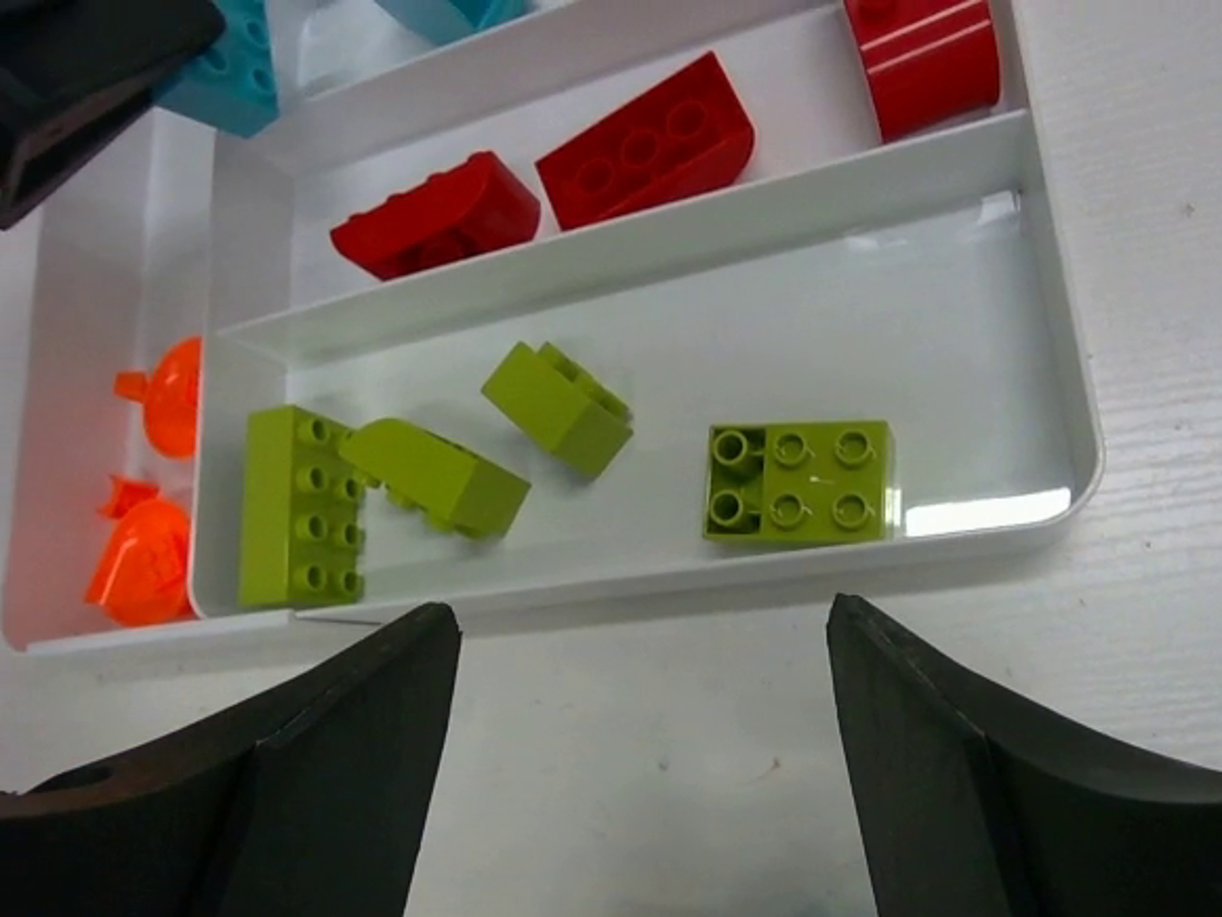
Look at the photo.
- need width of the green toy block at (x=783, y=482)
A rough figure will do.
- about 3 cm
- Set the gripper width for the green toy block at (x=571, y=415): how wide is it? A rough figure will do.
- about 2 cm
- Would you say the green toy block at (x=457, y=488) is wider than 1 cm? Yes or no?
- yes
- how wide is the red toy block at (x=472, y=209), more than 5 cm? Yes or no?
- no
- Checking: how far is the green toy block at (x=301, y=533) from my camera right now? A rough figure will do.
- about 26 cm
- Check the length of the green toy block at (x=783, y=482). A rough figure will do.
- about 5 cm
